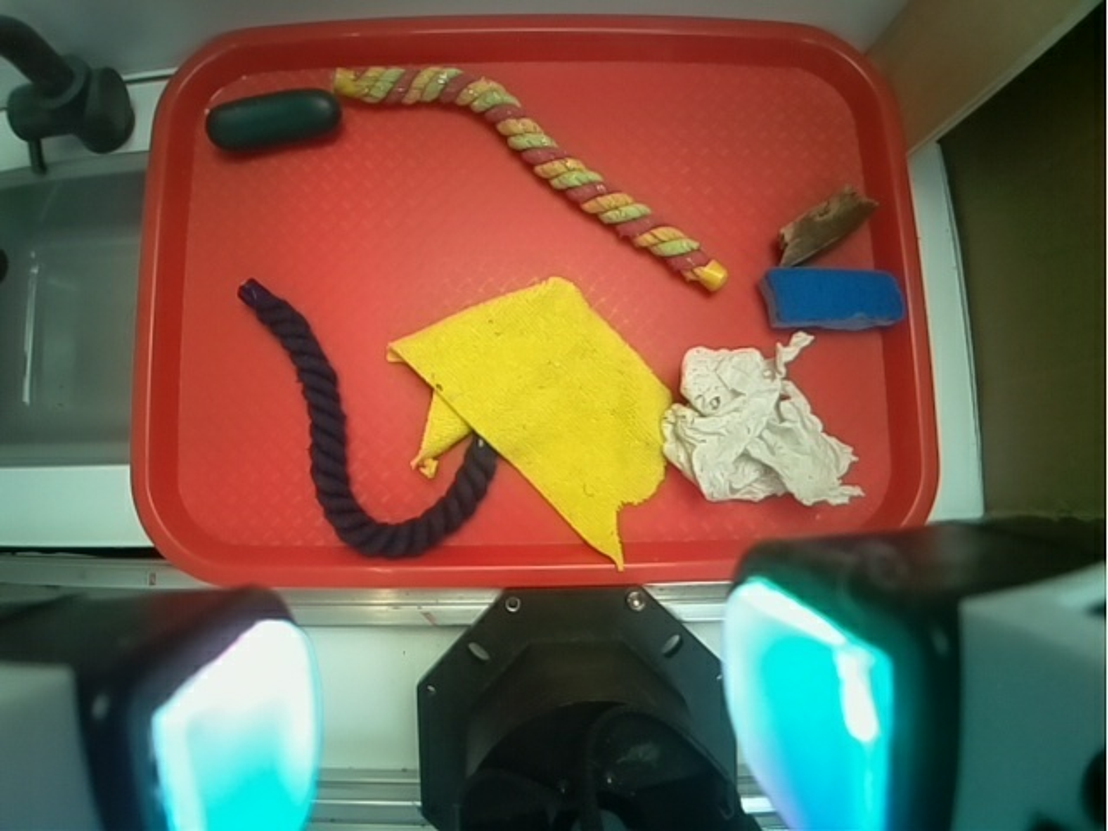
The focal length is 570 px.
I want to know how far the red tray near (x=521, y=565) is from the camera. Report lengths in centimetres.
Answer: 27.9 cm.
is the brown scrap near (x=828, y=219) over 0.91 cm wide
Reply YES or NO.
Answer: YES.
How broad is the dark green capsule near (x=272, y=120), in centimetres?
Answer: 2.7 cm.
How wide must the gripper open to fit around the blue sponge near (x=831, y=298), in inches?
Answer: 1.2 in.
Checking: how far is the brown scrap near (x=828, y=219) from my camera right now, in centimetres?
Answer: 28.0 cm.
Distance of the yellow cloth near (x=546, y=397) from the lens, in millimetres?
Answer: 288 mm.
